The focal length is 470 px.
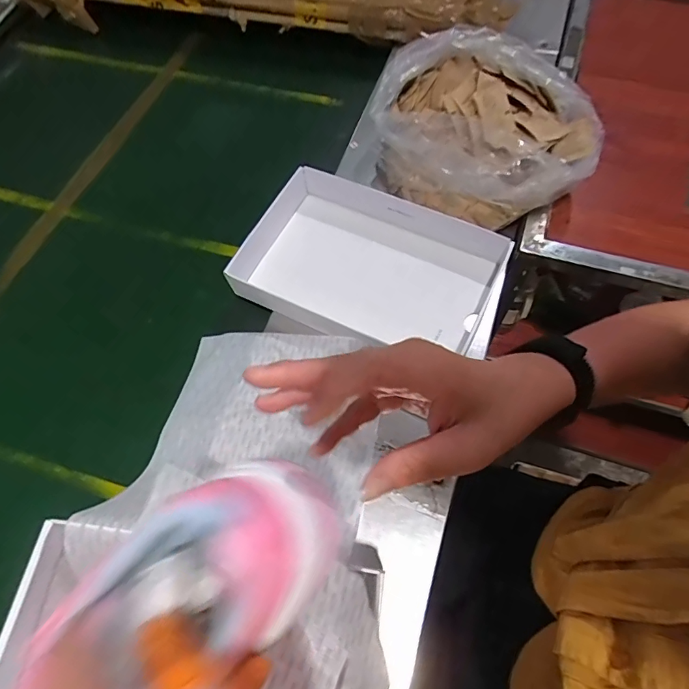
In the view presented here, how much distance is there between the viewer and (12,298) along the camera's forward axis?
65.8cm

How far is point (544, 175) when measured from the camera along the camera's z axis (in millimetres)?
537

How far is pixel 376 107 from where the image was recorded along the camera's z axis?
58.6 centimetres

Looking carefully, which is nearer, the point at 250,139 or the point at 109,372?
the point at 109,372

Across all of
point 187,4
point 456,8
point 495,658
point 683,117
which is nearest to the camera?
point 495,658

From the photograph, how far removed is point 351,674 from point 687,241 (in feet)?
2.00

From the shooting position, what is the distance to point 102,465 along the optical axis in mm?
550

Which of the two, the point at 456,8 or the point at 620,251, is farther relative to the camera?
the point at 456,8

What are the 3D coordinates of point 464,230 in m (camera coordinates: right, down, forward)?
(0.149, -0.141, 0.577)

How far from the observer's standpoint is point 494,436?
9.51 inches

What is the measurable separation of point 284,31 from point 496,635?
1009mm

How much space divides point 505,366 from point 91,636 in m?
0.24

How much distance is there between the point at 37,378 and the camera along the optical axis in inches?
23.84

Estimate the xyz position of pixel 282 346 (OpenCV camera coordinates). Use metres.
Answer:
(-0.073, 0.003, 0.555)

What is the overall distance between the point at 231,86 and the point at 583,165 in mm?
580

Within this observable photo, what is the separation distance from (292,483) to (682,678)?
22.4 cm

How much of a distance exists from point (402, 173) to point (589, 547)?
472mm

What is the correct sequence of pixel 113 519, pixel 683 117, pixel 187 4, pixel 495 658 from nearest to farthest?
pixel 113 519 < pixel 495 658 < pixel 683 117 < pixel 187 4

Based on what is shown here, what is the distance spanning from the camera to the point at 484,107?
568 mm

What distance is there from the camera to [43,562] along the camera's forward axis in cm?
38.8

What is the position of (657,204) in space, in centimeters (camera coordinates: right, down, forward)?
(41.3, -18.5, 61.5)

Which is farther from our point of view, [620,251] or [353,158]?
[353,158]

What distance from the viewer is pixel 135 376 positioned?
59.4cm
